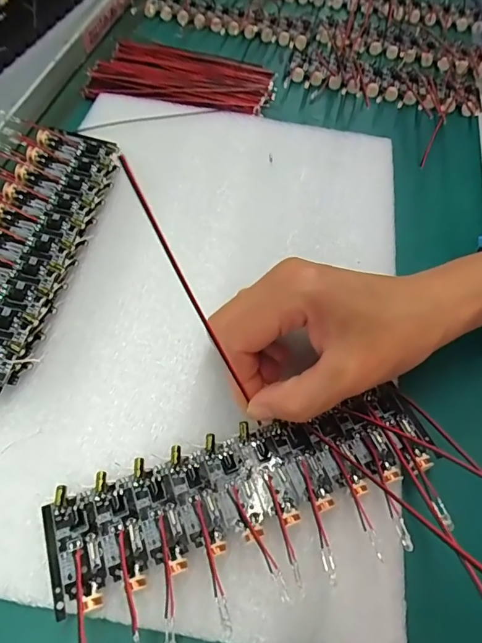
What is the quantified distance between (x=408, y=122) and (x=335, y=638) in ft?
1.14

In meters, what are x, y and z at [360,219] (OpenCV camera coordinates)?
(0.075, -0.064, 0.288)

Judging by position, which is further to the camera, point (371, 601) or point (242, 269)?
point (242, 269)

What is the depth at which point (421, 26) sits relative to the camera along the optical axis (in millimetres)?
457

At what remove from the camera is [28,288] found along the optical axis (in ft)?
0.73

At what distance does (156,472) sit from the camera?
0.19 meters

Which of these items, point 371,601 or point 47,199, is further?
point 47,199

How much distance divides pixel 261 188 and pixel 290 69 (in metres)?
0.16

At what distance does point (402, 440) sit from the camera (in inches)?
8.05

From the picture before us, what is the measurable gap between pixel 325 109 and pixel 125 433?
297 mm

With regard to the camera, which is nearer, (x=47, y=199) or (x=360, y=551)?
(x=360, y=551)

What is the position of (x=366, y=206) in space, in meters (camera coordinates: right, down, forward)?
(0.081, -0.074, 0.294)

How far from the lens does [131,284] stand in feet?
0.82

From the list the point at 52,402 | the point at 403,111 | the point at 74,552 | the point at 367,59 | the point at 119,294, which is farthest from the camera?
the point at 367,59

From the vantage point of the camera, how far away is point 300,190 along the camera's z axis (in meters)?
0.30

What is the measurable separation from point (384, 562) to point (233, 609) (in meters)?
0.06

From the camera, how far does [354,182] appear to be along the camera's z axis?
0.30m

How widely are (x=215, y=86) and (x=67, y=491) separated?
0.31m

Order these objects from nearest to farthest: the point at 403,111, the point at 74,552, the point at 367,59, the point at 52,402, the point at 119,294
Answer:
the point at 74,552 → the point at 52,402 → the point at 119,294 → the point at 403,111 → the point at 367,59

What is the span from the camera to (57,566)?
170 mm

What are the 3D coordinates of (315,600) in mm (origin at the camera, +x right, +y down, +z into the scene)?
(28, 106, 174)

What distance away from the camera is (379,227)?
28.7cm

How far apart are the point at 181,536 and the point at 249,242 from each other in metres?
0.16
